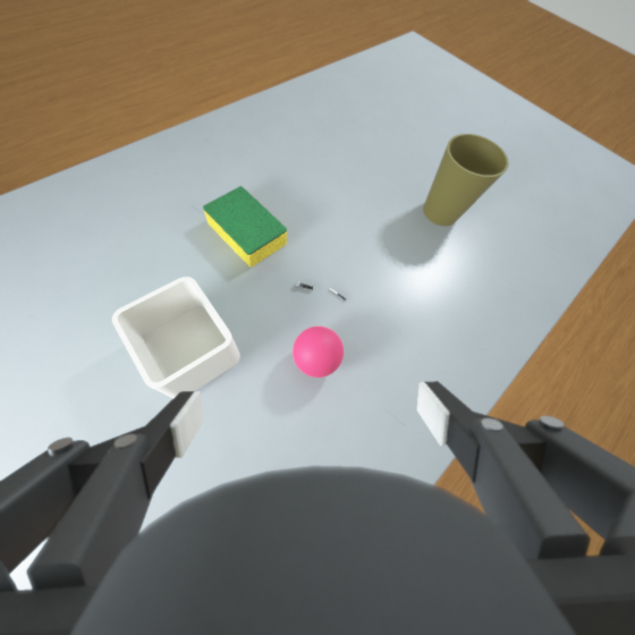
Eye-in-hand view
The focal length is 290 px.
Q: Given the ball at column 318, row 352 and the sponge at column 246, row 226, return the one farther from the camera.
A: the sponge
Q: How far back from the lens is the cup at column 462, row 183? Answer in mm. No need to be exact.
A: roughly 383 mm
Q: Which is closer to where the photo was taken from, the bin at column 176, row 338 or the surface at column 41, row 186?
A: the bin at column 176, row 338
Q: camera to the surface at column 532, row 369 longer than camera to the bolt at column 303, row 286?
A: yep
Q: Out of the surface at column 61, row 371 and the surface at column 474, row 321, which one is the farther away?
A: the surface at column 474, row 321
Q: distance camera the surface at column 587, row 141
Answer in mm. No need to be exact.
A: roughly 602 mm
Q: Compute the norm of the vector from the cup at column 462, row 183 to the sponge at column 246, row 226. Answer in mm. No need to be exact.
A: roughly 286 mm
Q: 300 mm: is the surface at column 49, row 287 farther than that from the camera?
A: yep
